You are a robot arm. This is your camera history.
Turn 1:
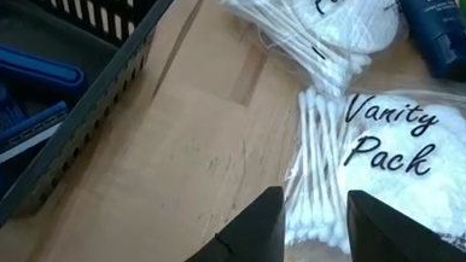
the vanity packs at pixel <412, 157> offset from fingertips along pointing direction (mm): 56
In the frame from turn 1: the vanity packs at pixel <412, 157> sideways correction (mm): right 45
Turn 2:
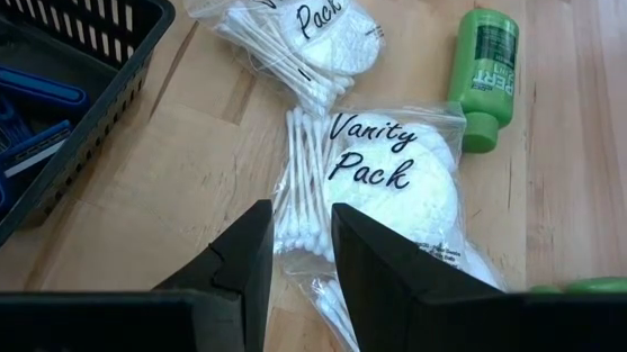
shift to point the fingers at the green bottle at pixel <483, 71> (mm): right 115, then up 28
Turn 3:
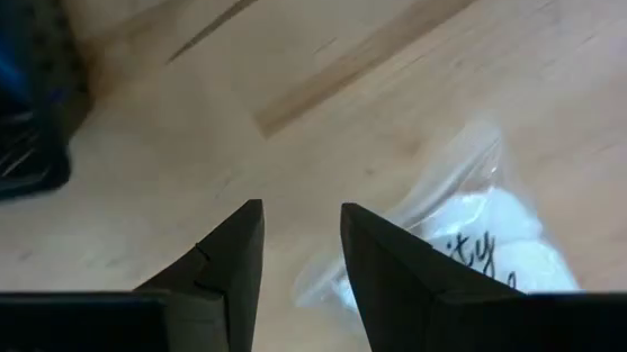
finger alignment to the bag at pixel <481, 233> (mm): right 79, then down 29
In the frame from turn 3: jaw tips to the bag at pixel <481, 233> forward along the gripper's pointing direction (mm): 35
